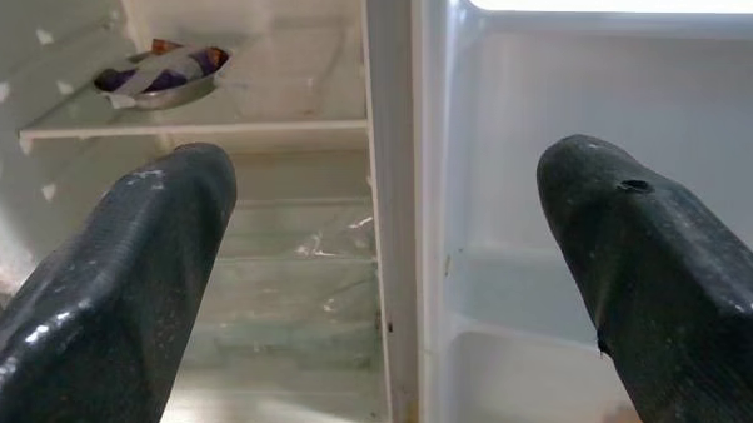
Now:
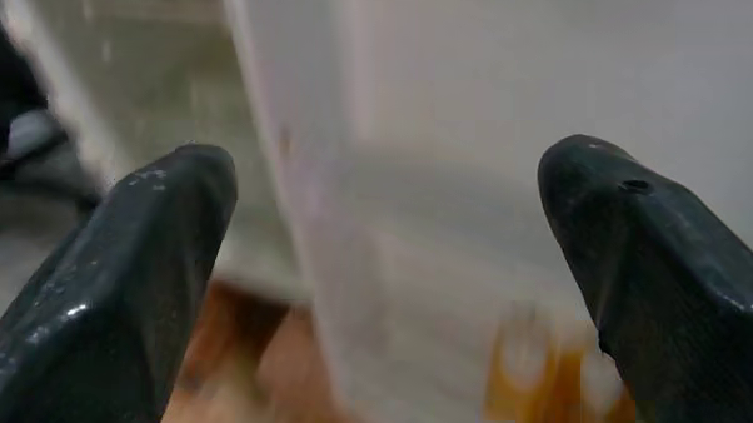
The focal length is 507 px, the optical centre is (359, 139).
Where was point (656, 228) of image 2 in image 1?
on the gripper
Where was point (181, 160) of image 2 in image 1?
on the gripper
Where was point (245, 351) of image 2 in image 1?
out of view
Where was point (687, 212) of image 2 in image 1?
on the gripper
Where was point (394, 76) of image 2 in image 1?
hidden
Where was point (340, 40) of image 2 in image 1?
[484, 134]
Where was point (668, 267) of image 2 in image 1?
on the gripper
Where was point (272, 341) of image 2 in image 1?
out of view
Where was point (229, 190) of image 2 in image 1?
on the gripper
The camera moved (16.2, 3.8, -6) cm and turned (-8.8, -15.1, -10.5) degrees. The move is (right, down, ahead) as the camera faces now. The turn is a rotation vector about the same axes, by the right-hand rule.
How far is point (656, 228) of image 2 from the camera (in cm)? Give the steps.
In image 1: it moves with the camera, so can't triangulate
Depth by eye ≈ 6.8 cm
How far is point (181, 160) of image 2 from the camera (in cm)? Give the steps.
In image 1: it moves with the camera, so can't triangulate
Depth by eye ≈ 8.5 cm
